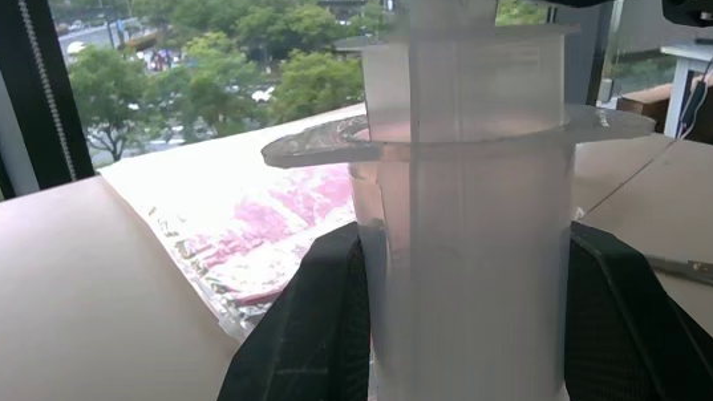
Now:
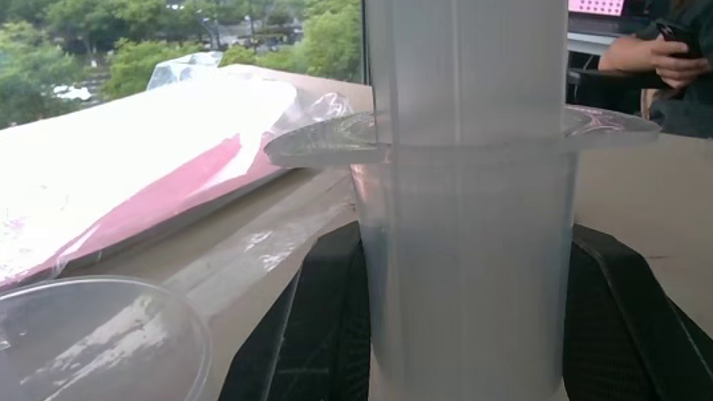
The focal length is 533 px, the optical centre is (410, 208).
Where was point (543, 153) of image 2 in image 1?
moved
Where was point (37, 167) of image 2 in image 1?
[260, 170]
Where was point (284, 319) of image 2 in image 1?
on the gripper
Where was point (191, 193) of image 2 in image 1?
hidden
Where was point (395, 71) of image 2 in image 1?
moved
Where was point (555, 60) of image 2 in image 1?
moved
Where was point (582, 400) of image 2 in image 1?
on the gripper
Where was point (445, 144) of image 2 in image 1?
moved
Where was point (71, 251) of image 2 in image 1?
hidden
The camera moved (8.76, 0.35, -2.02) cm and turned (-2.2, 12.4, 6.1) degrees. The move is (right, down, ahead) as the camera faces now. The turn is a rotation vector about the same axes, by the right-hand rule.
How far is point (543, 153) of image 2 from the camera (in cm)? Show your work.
Match in image 1: it moved, so can't triangulate
Estimated depth ~ 7.5 cm
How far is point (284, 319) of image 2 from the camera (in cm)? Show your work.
Match in image 1: it moves with the camera, so can't triangulate
Estimated depth ~ 7.0 cm
